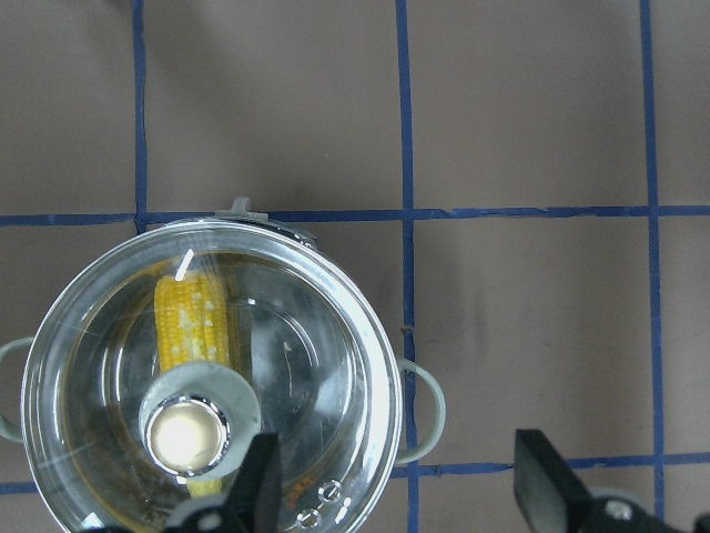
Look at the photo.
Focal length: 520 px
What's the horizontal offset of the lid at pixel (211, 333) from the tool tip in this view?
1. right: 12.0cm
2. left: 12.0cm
2. left: 12.0cm
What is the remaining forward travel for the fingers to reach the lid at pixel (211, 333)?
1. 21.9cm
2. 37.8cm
1. 21.9cm
